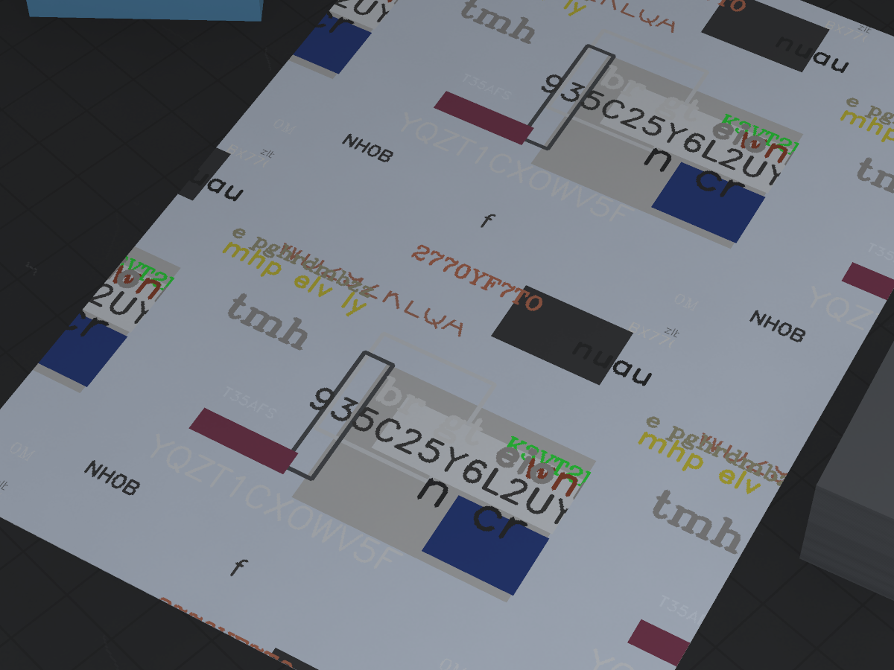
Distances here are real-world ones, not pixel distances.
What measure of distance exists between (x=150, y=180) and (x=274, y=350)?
78 mm

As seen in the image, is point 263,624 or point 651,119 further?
point 651,119

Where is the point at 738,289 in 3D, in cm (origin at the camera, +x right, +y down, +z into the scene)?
(8.9, -1.4, 71.1)

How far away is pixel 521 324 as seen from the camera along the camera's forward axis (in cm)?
70.4

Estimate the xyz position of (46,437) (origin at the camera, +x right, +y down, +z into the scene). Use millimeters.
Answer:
(-116, 30, 680)

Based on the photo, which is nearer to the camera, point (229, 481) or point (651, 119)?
point (229, 481)

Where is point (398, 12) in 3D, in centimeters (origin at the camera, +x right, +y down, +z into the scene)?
(-1.6, -10.8, 78.0)

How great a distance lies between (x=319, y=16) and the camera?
0.78m

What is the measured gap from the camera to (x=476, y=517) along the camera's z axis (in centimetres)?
66.4

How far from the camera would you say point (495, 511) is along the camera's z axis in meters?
0.67

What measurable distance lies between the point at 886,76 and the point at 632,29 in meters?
0.08

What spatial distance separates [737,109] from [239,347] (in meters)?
0.18

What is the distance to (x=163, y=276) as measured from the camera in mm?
715

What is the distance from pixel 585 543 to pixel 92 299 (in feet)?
0.56

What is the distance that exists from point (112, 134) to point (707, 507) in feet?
0.75

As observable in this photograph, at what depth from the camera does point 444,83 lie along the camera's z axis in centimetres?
76.2

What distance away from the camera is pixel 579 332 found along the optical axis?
0.70 meters

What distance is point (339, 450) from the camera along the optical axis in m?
0.68

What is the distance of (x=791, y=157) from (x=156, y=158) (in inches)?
7.94

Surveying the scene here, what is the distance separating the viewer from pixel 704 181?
737mm
